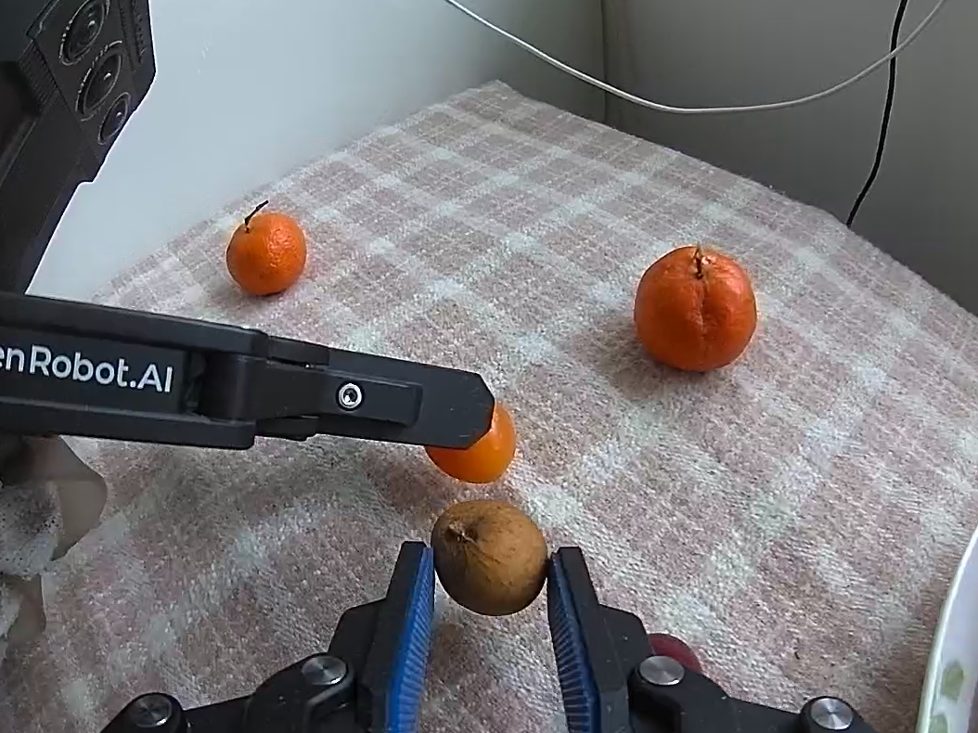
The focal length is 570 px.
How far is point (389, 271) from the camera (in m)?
0.24
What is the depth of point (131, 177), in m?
0.25
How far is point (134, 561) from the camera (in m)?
0.16
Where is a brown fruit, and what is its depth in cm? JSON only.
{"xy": [486, 546], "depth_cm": 11.5}
